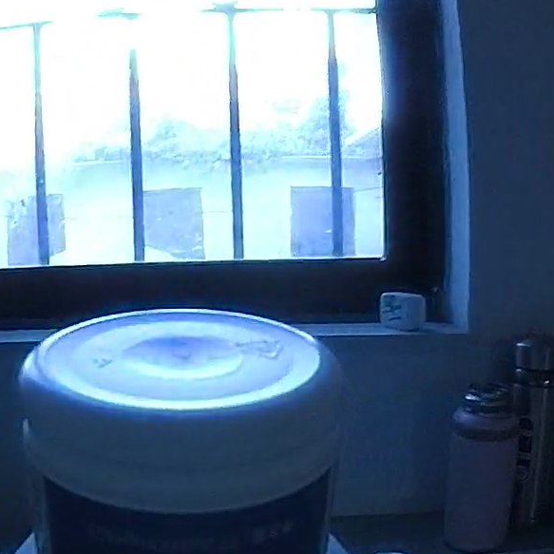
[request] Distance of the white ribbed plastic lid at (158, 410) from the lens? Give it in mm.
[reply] 82 millimetres.
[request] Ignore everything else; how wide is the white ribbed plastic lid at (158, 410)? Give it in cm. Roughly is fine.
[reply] 4 centimetres.
